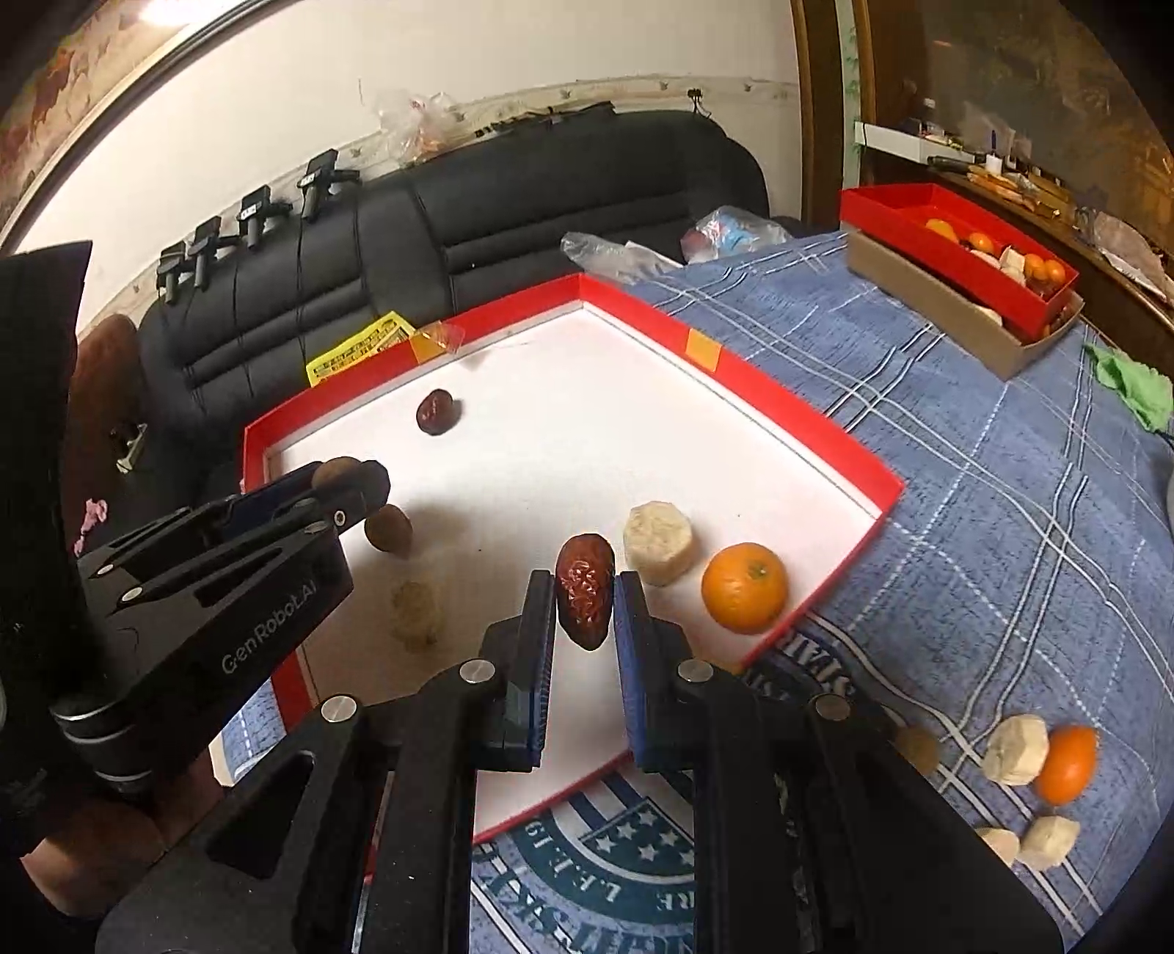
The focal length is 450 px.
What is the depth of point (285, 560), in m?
0.081
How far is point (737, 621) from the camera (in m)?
0.147
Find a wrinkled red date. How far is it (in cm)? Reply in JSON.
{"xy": [584, 599], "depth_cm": 11.6}
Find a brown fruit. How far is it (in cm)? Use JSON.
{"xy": [918, 749], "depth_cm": 10.2}
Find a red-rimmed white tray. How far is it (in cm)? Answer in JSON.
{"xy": [808, 423], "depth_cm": 20.1}
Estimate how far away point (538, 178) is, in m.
0.891
